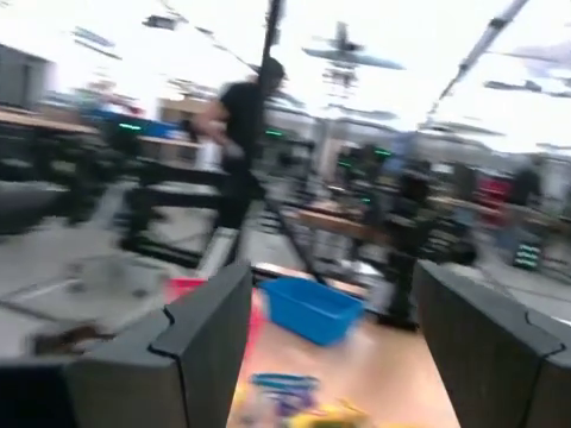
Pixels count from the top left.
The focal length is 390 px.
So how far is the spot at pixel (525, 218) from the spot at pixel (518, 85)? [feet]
5.2
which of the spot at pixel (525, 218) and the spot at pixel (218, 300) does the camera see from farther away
spot at pixel (525, 218)
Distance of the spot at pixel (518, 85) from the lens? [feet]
12.9
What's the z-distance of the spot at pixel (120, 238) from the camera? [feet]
3.0
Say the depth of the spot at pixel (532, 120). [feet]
13.4
